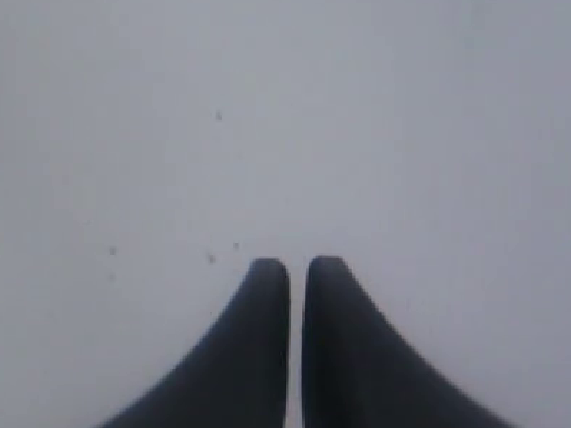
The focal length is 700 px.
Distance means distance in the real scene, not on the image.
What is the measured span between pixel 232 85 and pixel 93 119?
0.462 ft

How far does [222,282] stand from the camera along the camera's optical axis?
0.692m

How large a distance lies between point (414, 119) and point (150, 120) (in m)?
0.257

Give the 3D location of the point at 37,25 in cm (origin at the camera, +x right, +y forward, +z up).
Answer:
(-24.3, 68.8, 18.6)

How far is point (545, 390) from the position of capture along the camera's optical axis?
27.08 inches

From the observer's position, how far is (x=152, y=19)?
2.233ft

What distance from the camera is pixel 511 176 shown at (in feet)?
2.194

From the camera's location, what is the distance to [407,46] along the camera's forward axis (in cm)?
65.7

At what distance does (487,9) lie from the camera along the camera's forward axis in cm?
64.2

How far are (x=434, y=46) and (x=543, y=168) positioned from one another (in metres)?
0.154

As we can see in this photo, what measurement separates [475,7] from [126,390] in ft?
1.595

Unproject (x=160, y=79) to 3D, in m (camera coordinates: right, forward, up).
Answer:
(-0.122, 0.686, 0.132)

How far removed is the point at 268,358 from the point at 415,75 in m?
0.609

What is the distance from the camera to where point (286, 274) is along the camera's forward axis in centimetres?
10.8

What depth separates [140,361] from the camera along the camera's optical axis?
0.689 metres

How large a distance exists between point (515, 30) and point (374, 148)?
0.170 metres

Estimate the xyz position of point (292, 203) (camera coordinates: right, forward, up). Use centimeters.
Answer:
(0.7, 69.0, 1.0)

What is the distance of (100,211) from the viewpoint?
69.5 cm
